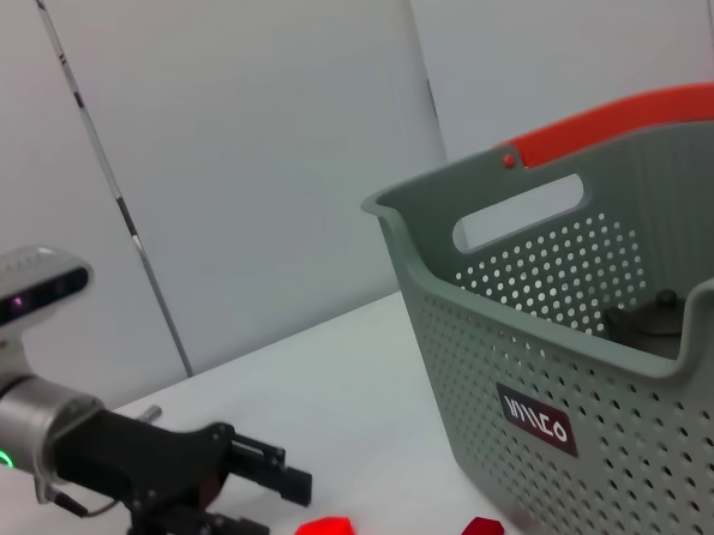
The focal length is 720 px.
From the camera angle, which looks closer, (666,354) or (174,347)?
(666,354)

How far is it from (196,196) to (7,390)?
399 mm

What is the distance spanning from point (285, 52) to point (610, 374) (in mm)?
635

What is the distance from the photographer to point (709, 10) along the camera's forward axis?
1.660ft

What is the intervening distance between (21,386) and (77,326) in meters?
0.37

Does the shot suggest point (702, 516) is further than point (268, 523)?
No

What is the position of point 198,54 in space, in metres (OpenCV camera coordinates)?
(-0.170, -0.229, 0.787)

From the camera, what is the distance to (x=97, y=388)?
0.83m

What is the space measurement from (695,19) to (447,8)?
1.040 feet

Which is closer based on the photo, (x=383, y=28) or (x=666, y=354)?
(x=666, y=354)

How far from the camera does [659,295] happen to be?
513mm

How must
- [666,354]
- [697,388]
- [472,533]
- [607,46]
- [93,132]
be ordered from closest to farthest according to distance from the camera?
[697,388] < [472,533] < [666,354] < [607,46] < [93,132]

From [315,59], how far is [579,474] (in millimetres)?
618

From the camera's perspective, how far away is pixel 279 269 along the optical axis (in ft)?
2.85

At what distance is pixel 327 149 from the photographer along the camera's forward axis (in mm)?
854

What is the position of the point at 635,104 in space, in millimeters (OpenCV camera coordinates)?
(199, -116, 527)

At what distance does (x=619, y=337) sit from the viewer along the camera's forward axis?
0.52 meters

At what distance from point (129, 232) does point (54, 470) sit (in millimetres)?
405

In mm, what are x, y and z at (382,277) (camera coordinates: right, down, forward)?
(32, 13, 911)

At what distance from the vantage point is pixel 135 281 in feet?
2.69

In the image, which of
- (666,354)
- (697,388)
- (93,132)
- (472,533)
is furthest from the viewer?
(93,132)

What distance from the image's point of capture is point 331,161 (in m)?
0.86

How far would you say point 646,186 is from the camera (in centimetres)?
53.9
